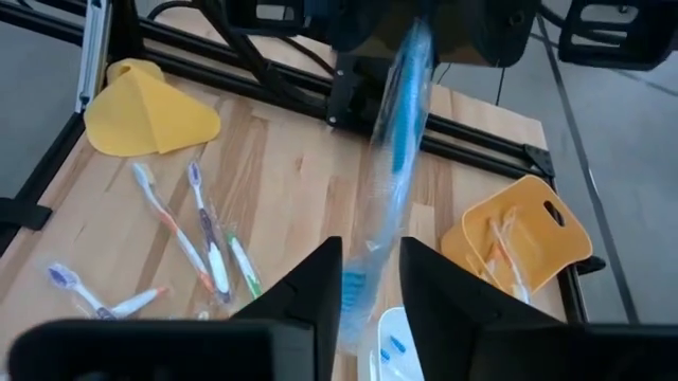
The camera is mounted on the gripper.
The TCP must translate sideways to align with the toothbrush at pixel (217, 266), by 15cm left.
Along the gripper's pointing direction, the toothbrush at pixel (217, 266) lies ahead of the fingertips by 24cm.
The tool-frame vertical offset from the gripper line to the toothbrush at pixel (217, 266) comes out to 16cm down.
